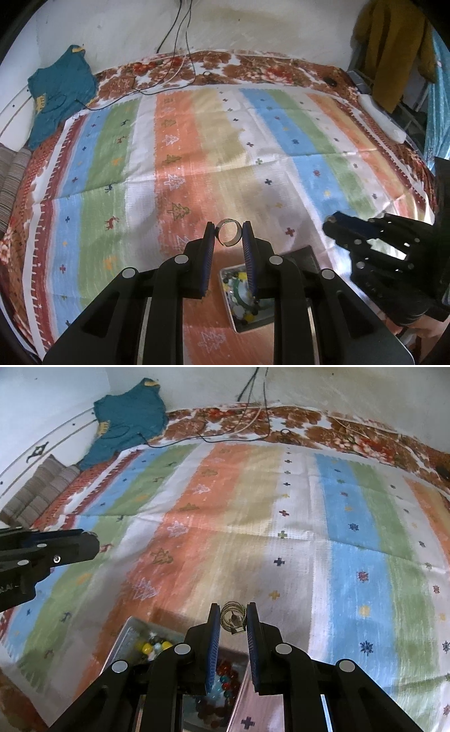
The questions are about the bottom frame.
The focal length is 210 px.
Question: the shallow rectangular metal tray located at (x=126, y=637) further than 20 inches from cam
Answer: No.

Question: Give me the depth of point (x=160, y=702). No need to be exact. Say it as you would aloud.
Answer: Two inches.

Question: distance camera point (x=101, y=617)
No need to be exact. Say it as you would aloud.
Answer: Ten inches.

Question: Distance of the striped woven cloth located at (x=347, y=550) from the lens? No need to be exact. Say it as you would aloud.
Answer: Twelve inches.

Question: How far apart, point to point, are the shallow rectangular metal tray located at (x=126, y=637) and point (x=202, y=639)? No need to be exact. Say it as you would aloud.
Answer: Six inches.

